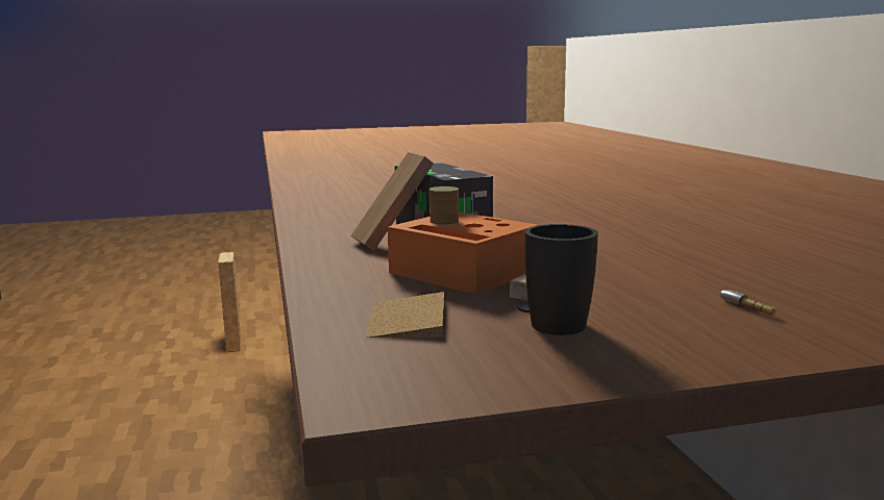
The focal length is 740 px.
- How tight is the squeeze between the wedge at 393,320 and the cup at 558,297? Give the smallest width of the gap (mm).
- about 67 mm
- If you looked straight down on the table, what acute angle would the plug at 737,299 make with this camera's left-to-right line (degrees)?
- about 64°
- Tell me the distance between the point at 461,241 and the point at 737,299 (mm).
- about 236 mm
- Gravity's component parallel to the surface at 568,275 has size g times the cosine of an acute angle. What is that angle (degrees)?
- about 3°
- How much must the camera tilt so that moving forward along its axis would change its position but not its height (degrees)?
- about 14°
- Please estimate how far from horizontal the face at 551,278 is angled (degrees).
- about 87°
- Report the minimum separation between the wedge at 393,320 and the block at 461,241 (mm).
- about 33 mm
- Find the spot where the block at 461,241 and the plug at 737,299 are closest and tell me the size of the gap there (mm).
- about 173 mm
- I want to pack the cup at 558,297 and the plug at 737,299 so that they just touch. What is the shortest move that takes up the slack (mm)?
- about 132 mm
